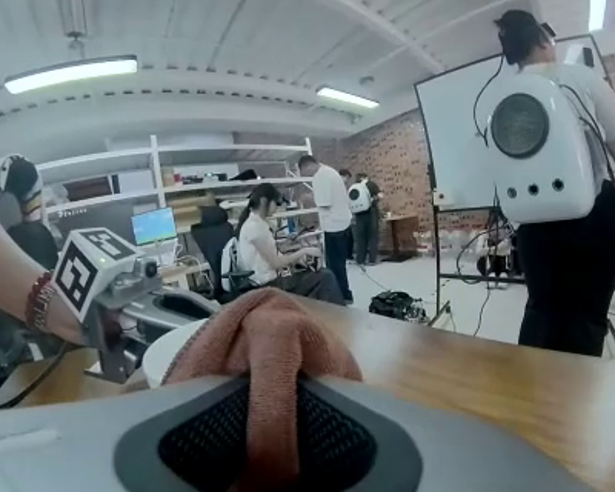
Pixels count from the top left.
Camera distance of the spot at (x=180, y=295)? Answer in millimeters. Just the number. 230
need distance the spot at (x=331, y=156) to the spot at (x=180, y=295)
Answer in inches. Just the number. 181.3
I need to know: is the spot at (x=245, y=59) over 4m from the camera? No.
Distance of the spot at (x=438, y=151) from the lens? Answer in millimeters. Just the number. 1338
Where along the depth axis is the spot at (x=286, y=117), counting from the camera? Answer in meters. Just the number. 3.283
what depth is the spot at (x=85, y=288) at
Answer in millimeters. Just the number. 148
